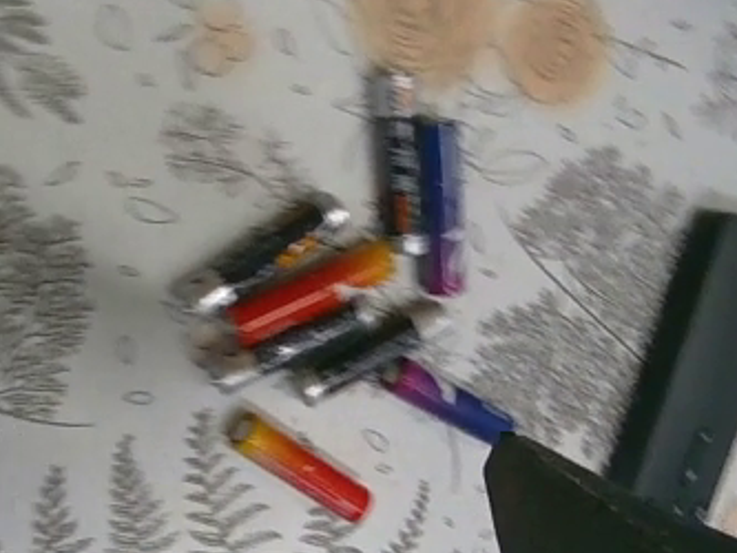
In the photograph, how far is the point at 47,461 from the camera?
188mm

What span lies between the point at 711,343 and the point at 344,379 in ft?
0.394

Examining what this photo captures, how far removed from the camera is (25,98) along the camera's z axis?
0.561ft

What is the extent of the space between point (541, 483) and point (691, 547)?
3.2 centimetres

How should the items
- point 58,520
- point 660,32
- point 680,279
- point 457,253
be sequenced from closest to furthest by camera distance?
point 58,520 < point 457,253 < point 660,32 < point 680,279

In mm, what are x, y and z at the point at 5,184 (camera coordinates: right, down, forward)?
(-74, -19, 172)

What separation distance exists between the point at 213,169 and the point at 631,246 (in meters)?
0.128

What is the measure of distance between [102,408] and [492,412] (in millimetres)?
104

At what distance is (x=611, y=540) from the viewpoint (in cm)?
10.4

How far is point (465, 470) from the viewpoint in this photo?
0.816ft

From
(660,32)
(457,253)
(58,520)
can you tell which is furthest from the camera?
(660,32)

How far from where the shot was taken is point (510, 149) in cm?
23.2

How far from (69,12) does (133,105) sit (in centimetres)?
2.2

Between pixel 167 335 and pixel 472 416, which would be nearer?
pixel 167 335

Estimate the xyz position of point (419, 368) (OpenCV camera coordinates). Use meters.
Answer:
(0.012, 0.023, 0.223)

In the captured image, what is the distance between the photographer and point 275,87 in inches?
7.78

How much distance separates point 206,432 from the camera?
0.206 m

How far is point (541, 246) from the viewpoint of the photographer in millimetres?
245

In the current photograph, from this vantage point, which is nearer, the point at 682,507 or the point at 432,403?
the point at 432,403

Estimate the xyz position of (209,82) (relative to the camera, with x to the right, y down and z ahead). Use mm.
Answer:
(-35, -42, 189)

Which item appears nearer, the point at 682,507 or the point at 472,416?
the point at 472,416

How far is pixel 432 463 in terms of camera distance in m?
0.242

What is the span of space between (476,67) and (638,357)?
0.105m
